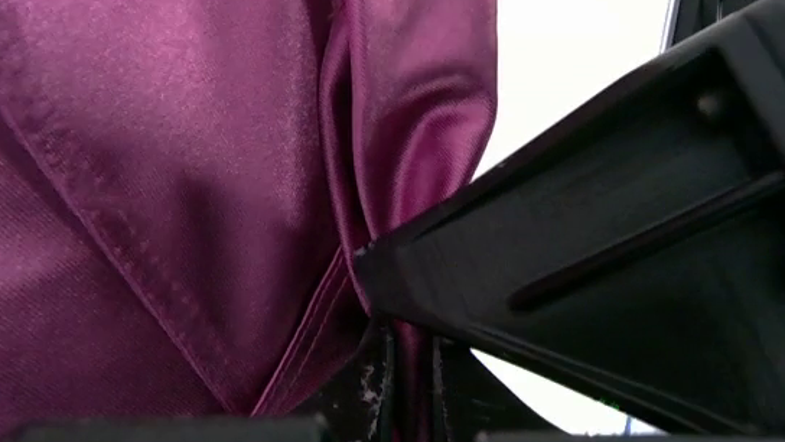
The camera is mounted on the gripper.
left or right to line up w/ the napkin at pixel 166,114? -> left
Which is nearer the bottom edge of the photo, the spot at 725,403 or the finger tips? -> the spot at 725,403
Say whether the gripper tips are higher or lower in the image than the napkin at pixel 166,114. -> lower
